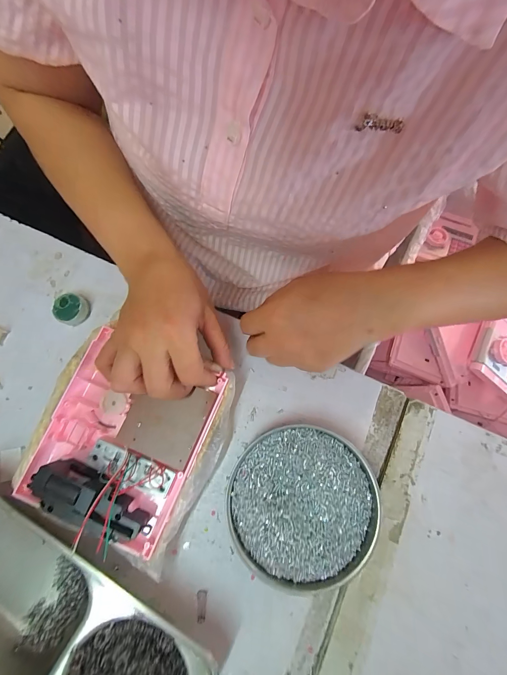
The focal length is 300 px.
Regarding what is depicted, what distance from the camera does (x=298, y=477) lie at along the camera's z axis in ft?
0.923

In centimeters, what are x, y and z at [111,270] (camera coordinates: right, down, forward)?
(-16.1, -7.7, 33.7)

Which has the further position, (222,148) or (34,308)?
(34,308)

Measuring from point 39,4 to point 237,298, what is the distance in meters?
0.279

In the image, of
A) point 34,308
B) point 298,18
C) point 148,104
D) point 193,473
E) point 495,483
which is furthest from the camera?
point 34,308

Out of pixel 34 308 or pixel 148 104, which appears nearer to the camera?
pixel 148 104

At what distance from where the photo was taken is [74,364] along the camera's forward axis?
276 millimetres

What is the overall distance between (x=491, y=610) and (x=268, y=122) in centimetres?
43.9

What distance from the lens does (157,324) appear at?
0.230 meters

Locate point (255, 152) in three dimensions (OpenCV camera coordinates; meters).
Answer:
(0.001, -0.128, 0.204)

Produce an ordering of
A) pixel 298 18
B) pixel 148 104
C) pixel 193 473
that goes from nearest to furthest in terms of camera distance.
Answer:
pixel 298 18
pixel 148 104
pixel 193 473

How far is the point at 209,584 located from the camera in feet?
0.897

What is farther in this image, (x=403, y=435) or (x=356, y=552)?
(x=403, y=435)

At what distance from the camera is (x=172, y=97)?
189mm

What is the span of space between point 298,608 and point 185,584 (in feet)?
0.345

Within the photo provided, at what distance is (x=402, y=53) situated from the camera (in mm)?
144

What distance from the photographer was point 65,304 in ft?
1.034

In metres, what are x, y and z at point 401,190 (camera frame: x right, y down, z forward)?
(0.099, -0.098, 0.198)

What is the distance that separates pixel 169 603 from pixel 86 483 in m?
0.139

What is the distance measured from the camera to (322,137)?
0.604 ft

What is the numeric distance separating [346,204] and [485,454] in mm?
280

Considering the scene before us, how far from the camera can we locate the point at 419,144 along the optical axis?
17.8cm

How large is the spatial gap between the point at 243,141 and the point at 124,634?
384 millimetres
